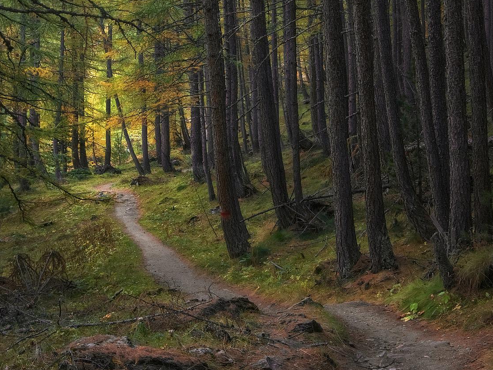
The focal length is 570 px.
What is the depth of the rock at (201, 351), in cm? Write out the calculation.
Endpoints: (188, 352), (213, 350)
True span ≈ 23.0 cm
Apparent span = √((213 − 188)² + (352 − 350)²) = 25 px
Distance = focal length × true span ÷ apparent span = 570 × 23.0 ÷ 25 = 524.4 cm
